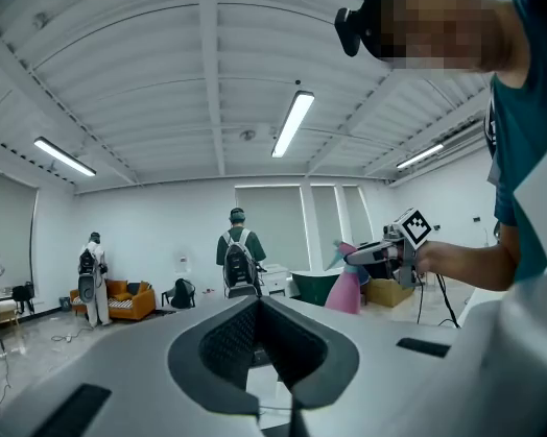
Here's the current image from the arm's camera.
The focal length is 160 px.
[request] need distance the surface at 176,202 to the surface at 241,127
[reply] Roughly 2.29 m.
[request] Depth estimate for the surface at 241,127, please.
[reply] Roughly 1.96 m.
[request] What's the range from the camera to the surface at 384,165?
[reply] Roughly 3.54 m.
